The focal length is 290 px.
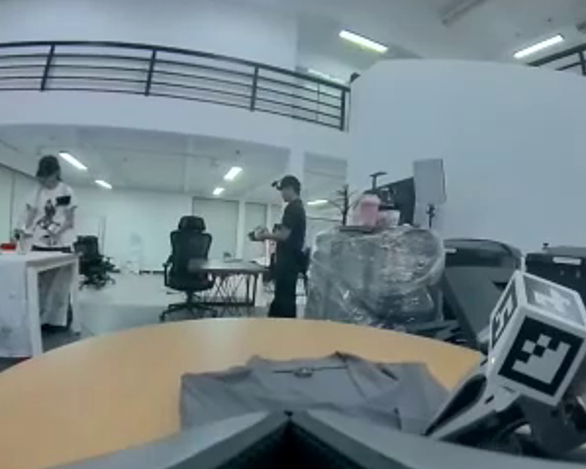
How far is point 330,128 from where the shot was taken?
454.1cm

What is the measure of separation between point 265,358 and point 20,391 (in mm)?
414

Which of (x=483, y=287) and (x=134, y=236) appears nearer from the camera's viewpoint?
(x=483, y=287)

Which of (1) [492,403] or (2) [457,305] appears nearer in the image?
(1) [492,403]

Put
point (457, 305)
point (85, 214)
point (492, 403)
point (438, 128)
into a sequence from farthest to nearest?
point (85, 214) → point (438, 128) → point (457, 305) → point (492, 403)

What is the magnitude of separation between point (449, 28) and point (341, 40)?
8.085 ft

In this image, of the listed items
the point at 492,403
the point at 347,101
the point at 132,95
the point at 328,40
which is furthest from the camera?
the point at 328,40

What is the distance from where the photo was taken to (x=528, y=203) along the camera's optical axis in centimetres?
195.7

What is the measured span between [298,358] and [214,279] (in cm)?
301.0

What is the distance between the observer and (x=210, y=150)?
4.585m

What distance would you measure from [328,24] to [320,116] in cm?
192.2

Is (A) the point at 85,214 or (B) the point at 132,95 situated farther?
(A) the point at 85,214

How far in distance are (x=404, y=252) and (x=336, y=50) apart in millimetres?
6214

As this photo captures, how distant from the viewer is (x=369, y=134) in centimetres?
405.1

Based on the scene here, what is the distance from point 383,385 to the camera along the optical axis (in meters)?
0.434

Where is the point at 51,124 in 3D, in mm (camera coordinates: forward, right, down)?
(3184, -3171, -1537)

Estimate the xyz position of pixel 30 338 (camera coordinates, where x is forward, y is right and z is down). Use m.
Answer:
(1.438, -1.692, 0.636)

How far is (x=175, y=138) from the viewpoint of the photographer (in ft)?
13.158

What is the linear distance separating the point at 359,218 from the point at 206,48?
4.075 meters

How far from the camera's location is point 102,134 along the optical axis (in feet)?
12.283

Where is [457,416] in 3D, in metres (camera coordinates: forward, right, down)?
(0.241, 0.166, 0.177)

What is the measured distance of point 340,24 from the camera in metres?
4.765

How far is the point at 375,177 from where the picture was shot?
326.7 cm
